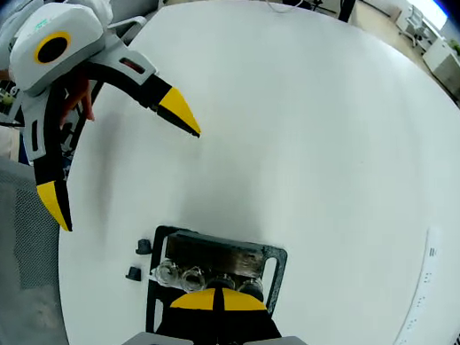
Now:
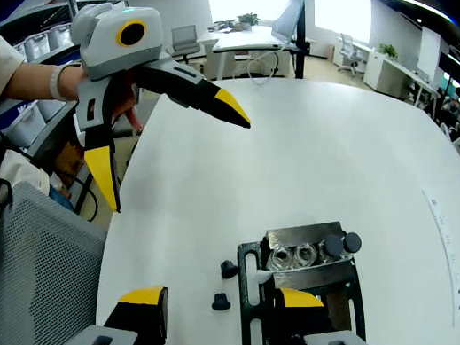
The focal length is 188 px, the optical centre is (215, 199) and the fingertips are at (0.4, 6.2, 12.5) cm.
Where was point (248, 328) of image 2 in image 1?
[150, 305]
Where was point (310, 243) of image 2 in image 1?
[206, 270]
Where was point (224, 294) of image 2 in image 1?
[138, 269]
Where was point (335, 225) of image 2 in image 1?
[252, 259]
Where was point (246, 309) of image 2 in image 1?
[152, 288]
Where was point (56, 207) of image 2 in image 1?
[24, 168]
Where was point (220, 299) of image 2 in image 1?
[133, 272]
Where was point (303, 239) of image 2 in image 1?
[204, 259]
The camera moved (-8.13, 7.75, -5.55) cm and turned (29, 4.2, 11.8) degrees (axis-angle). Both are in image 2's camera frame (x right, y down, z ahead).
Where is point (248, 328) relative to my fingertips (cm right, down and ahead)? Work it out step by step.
Match in image 1: (150, 305)
Lens distortion: too large to triangulate
Estimated depth ≈ 14.8 cm
Right of the camera ≈ 3.1 cm
Down from the camera ≈ 12.3 cm
Offset = (right, down, depth) − fingertips = (3.1, 12.3, 14.8) − (0.4, 6.2, 12.5) = (2.7, 6.1, 2.3) cm
If I closed now, would that point be between the fingertips? no
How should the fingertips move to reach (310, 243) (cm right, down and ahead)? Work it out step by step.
Match in image 1: (206, 270)
Lens distortion: large, but it mostly cancels out here
Without the rotation = (206, 270) rotated by (-29, -4.2, -11.8) degrees = (219, 423)
Shift in y = 423 − 243 = 180 px
Pixels from centre = 423 − 199 = 224 px
Depth = (focal length × move down − pixels from centre × move ahead) ÷ shift = (188 × 7.75 − 224 × (-5.55)) ÷ 180 = (1457 − (-1243.2)) ÷ 180 = 2700.2 ÷ 180 = 15.0 cm
Right of the camera ≈ 8.5 cm
Down from the camera ≈ 3.9 cm
Offset = (right, down, depth) − fingertips = (8.5, 3.9, 15.0) − (0.4, 6.2, 12.5) = (8.1, -2.3, 2.5) cm
If I closed now, would that point be between the fingertips? no
